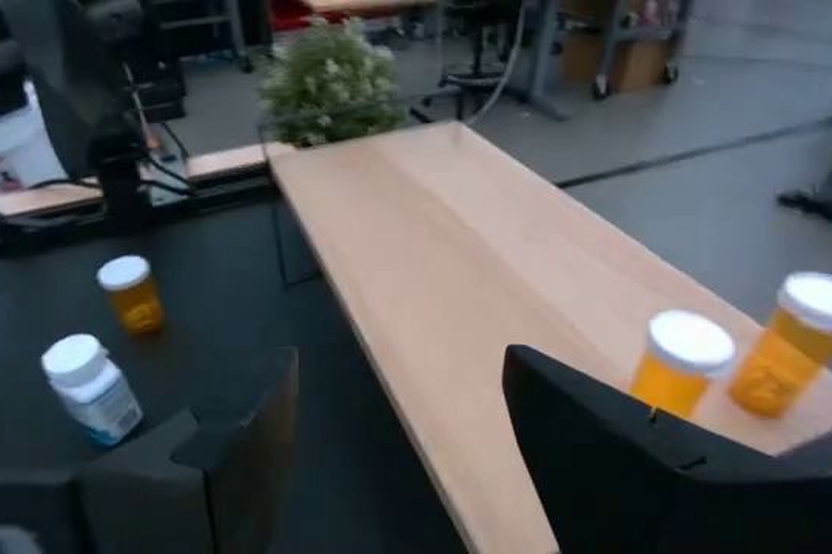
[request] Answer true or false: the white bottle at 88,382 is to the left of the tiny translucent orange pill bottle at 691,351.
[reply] true
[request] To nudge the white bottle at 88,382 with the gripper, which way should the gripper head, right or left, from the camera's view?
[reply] left
